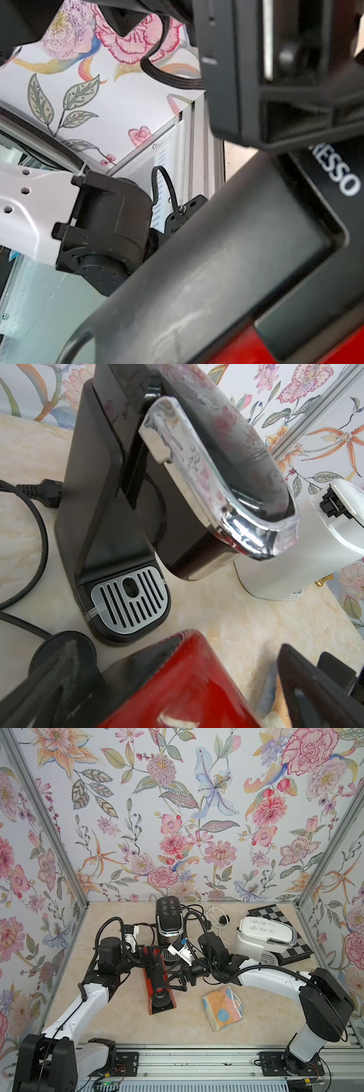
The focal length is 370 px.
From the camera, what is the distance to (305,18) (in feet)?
0.21

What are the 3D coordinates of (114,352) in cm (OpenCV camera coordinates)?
(-1.7, 4.3, 10.5)

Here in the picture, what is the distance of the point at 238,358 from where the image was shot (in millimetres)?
86

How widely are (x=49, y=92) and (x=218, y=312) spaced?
0.65 meters

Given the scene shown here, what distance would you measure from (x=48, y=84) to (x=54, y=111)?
0.05 meters

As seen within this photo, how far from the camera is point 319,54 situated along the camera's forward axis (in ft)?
0.21

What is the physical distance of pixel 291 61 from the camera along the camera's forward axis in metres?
0.06

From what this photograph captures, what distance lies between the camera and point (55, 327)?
2.048 ft

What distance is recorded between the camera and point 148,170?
0.66m

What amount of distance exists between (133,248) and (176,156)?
28.1cm

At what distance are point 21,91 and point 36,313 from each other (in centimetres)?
34.9

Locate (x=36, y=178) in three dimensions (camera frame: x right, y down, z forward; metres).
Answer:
(-0.115, -0.002, 0.346)

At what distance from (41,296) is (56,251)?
43.9 centimetres

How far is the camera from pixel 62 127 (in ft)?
2.39

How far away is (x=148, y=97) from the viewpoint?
2.186ft

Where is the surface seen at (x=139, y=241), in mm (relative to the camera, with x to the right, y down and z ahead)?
(-34, 50, 352)

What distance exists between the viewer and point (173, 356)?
0.304 feet
